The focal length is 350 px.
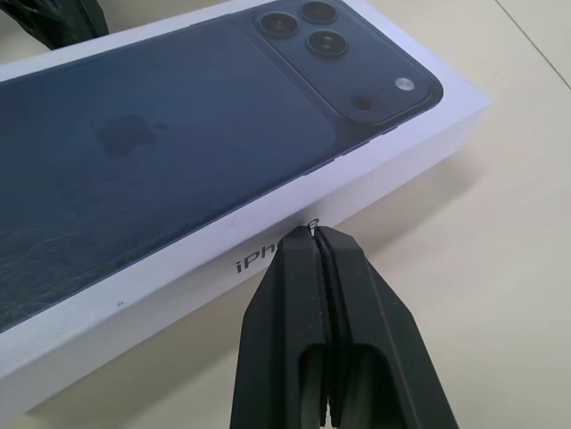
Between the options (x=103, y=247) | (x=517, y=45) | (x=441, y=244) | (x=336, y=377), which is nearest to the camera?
(x=336, y=377)

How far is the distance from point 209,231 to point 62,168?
44 mm

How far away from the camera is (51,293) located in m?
0.077

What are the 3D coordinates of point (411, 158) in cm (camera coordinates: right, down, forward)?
(4.1, -1.8, 11.1)

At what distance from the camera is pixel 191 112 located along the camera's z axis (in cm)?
10.5

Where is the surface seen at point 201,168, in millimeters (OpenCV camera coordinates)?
(-22, -12, 95)

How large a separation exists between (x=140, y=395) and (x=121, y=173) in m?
0.067

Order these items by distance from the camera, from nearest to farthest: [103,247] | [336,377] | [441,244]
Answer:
[336,377]
[103,247]
[441,244]

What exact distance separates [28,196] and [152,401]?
0.069m

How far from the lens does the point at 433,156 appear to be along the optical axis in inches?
4.84

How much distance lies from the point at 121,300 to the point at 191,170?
3.7 cm

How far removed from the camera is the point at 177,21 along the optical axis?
0.129 meters

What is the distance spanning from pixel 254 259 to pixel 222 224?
1.7 cm

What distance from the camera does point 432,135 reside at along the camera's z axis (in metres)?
0.107

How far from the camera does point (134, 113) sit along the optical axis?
104 millimetres

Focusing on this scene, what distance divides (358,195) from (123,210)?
66 mm

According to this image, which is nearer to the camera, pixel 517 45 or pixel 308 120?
pixel 308 120

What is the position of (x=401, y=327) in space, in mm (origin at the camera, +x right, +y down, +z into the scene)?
(22, 20, 63)

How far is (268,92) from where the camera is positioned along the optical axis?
4.40 inches

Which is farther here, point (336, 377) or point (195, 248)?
point (195, 248)

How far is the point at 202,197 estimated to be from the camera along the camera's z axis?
91 mm

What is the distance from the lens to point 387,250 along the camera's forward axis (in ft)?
0.463

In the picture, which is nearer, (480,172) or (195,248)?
(195,248)
